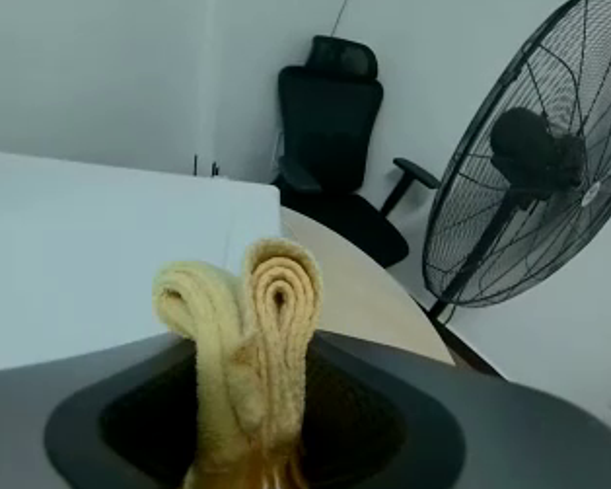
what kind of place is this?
indoor room with plain, pale walls
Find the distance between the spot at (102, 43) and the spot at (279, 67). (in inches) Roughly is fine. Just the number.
27
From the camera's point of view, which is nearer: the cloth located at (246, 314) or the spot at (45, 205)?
cloth located at (246, 314)
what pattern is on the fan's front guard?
fine concentric wire rings
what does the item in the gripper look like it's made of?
It looks like soft, fuzzy towel fabric.
